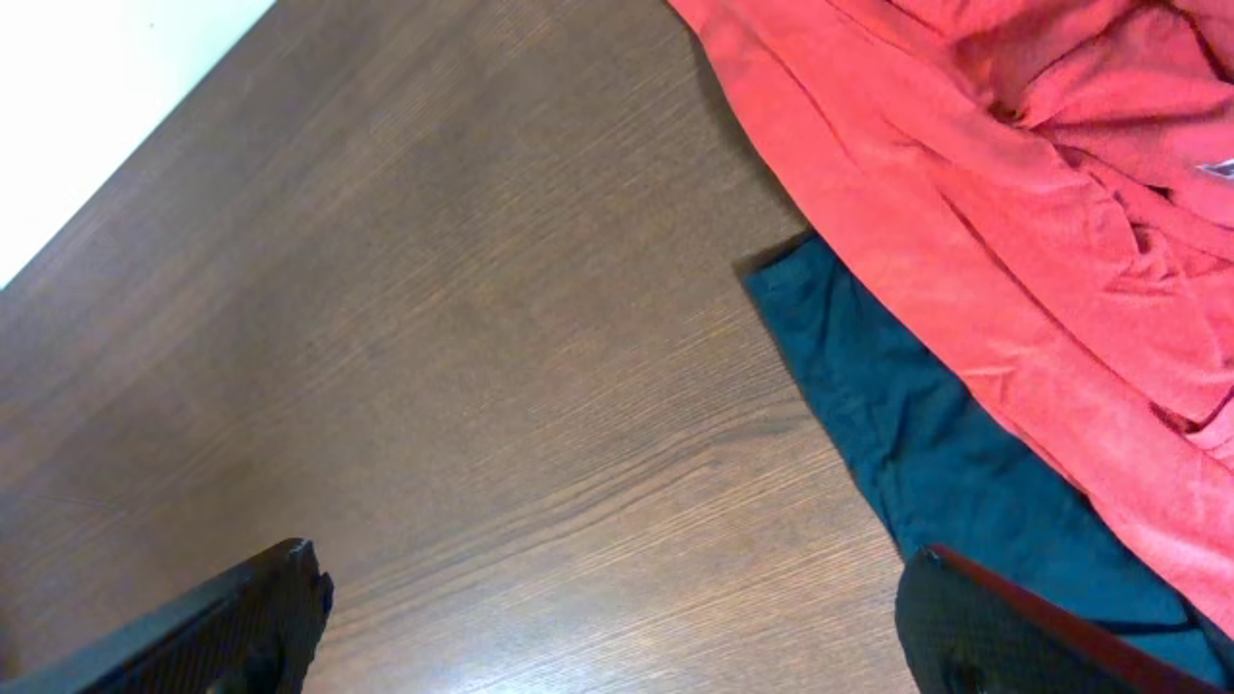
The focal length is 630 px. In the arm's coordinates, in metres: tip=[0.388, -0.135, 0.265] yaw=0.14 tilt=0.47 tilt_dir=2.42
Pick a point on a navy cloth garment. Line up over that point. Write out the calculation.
Navy cloth garment: pixel (961, 490)
Spot straight below the gripper: (763, 373)
Error right in the image ≈ 0.100 m
Error up in the image ≈ -0.053 m
Image right, in the arm's axes = (cos(yaw), sin(yaw)) = (cos(0.14), sin(0.14)) = (0.990, 0.140)
Image up, in the arm's axes = (-sin(yaw), cos(yaw)) = (-0.140, 0.990)
Move = error right · image right + error up · image up = 0.100 · (0.990, 0.140) + (-0.053) · (-0.140, 0.990) = (0.106, -0.038) m
Goal = tip + move = (0.388, -0.135) + (0.106, -0.038) = (0.494, -0.173) m
Distance to move = √(0.106² + (-0.038)²) = 0.113 m
Lined up before the move (within 0.02 m)? 0.113 ≥ 0.02, so no
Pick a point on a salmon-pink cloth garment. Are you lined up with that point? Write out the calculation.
Salmon-pink cloth garment: pixel (992, 137)
Spot straight below the gripper: (763, 373)
Error right in the image ≈ 0.099 m
Error up in the image ≈ 0.113 m
Image right, in the arm's axes = (cos(yaw), sin(yaw)) = (cos(0.14), sin(0.14)) = (0.990, 0.140)
Image up, in the arm's axes = (-sin(yaw), cos(yaw)) = (-0.140, 0.990)
Move = error right · image right + error up · image up = 0.099 · (0.990, 0.140) + 0.113 · (-0.140, 0.990) = (0.082, 0.126) m
Goal = tip + move = (0.388, -0.135) + (0.082, 0.126) = (0.470, -0.009) m
Distance to move = √(0.082² + 0.126²) = 0.150 m
Lined up (within 0.02 m)? 0.150 ≥ 0.02, so no
